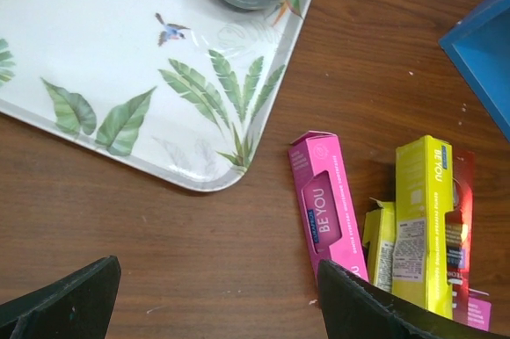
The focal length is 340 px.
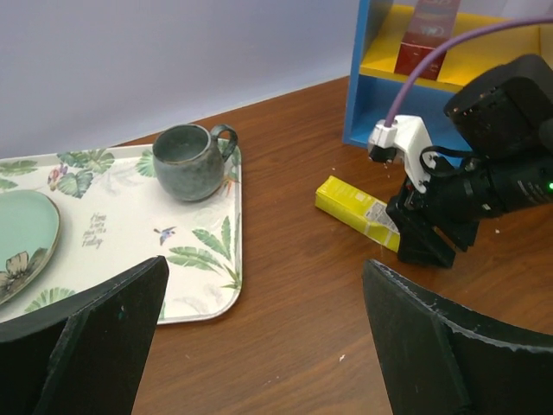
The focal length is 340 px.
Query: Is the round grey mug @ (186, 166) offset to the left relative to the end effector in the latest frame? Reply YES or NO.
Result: YES
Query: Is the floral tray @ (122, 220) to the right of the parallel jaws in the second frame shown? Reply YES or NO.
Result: NO
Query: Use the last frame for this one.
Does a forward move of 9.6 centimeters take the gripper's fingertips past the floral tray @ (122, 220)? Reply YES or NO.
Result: NO
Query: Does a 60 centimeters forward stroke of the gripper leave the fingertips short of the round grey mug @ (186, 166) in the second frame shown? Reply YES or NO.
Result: NO
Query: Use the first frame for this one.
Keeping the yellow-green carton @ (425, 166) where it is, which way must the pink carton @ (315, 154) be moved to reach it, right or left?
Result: right
